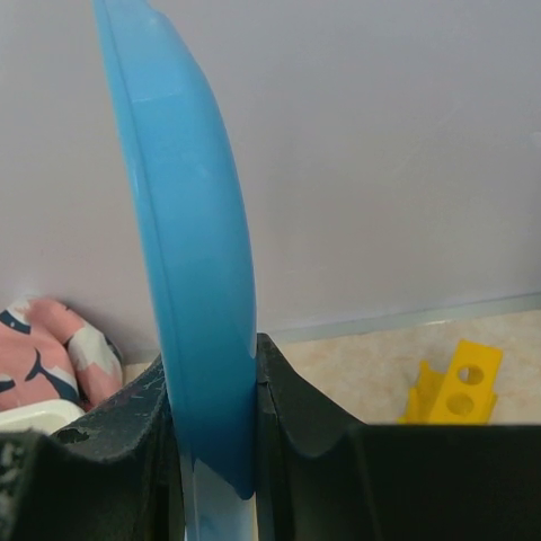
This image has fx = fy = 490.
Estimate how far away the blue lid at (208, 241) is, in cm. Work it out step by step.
True size ≈ 1.9 cm
Opposite edges: (144, 254), (247, 234)
Size in the image = √((247 - 144)² + (254 - 234)²) = 105 px
Depth = focal length · true size / size in the image = 490 · 1.9 / 105 = 8.9 cm
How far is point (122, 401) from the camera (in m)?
0.090
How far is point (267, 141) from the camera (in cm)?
45.9
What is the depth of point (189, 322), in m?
0.087
